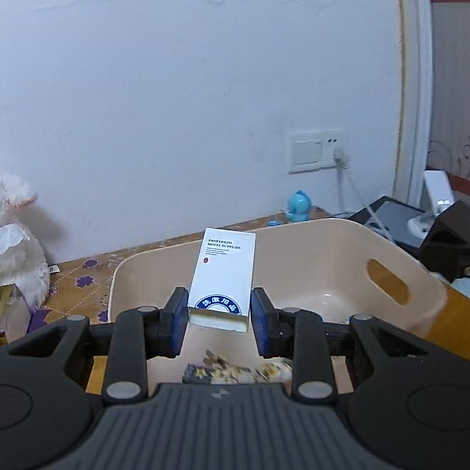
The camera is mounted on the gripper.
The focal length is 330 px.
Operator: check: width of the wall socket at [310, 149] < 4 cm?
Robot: no
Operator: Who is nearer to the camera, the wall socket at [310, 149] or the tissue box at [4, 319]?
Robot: the tissue box
